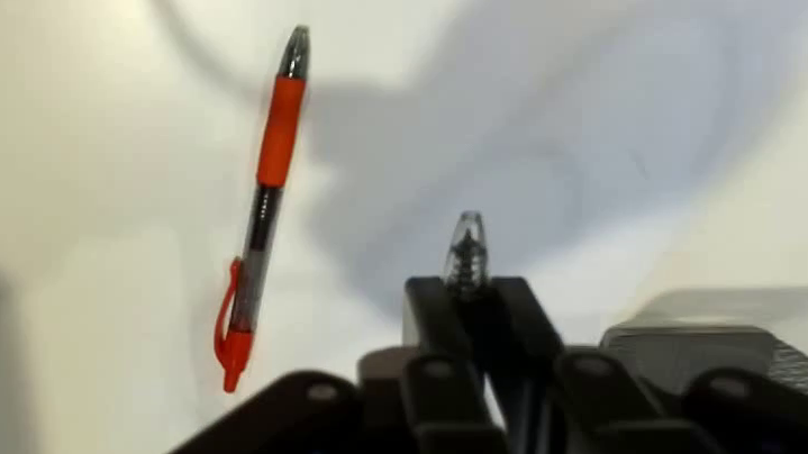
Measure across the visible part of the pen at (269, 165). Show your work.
Actual size ≈ 13.7 cm
Endpoints: (223, 384), (299, 26)
Size in pixels = sqrt((299 - 223)^2 + (384 - 26)^2) = 366 px
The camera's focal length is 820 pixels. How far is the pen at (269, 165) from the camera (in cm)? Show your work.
Depth = focal length * actual size / size in pixels = 820 * 13.7 / 366 = 30.7 cm
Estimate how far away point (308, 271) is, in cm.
31.1
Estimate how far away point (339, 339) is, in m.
0.323
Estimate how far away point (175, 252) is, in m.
0.305
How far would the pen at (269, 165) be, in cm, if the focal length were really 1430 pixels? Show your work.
Depth = focal length * actual size / size in pixels = 1430 * 13.7 / 366 = 53.5 cm
